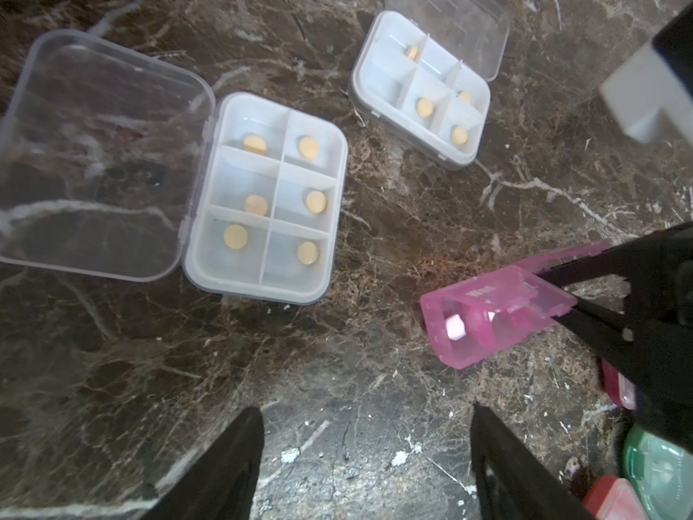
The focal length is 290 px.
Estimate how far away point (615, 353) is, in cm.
14.1
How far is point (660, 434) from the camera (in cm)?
11.1
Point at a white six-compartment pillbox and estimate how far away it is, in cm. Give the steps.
Pixel: (268, 198)
Opposite edges: (145, 280), (176, 66)
Span in pixels = sqrt((176 - 145)**2 + (280 - 66)**2) = 216 px
True span ~ 10.4 cm
Depth = focal length * true span / span in pixels = 290 * 10.4 / 216 = 14.0 cm
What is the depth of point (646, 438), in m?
0.222
